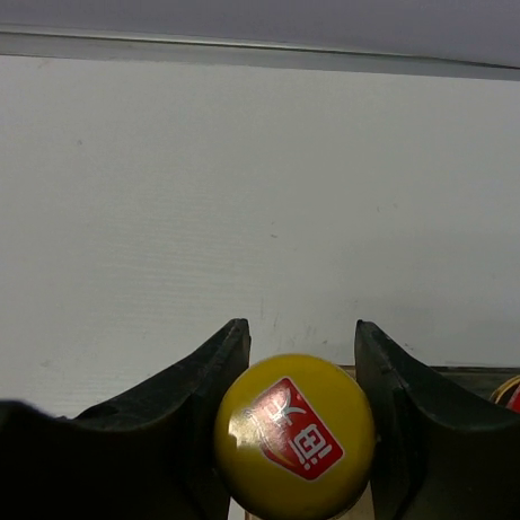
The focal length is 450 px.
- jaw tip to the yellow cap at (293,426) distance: 65 mm
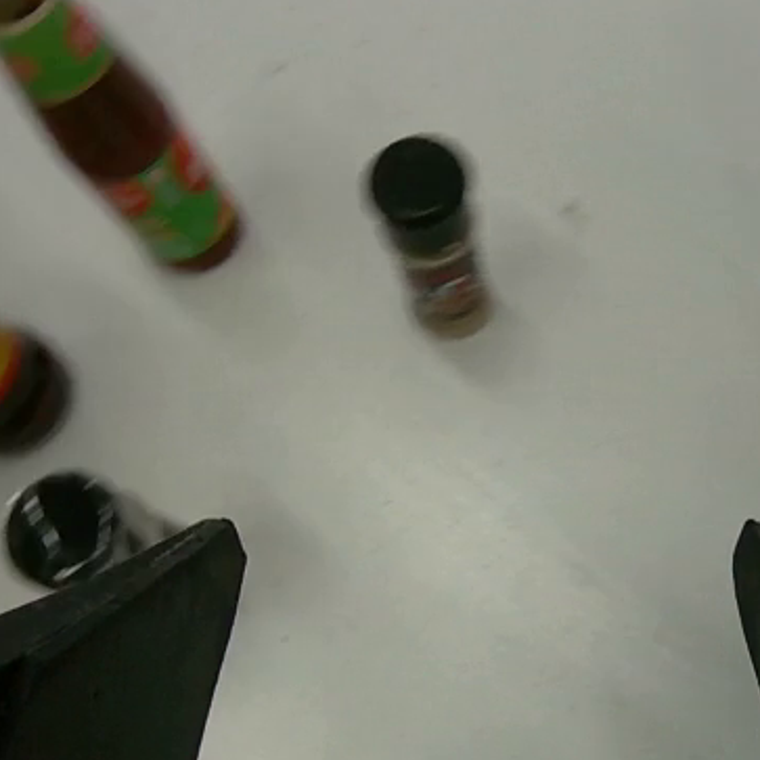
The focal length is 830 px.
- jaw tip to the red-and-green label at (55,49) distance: 259 mm
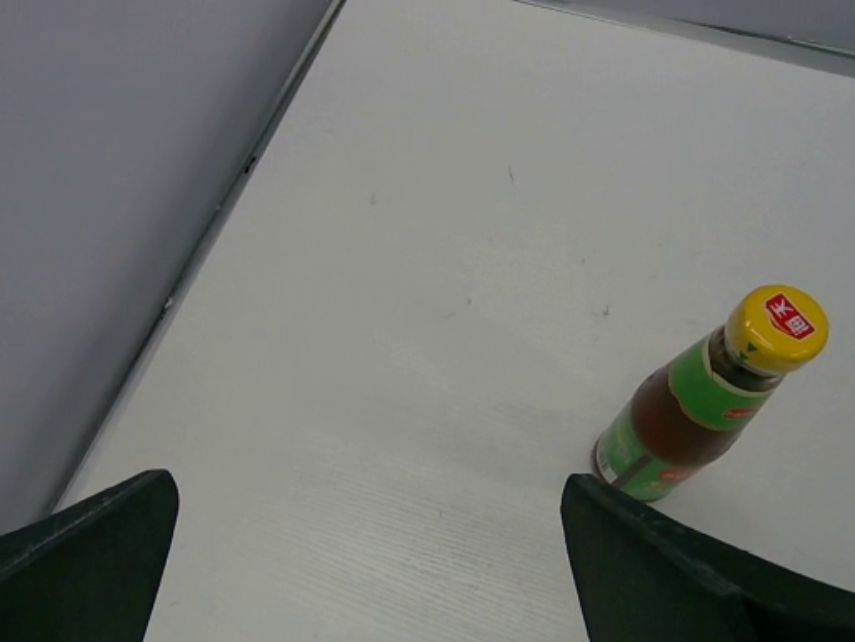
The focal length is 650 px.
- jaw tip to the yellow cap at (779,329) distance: 171 mm
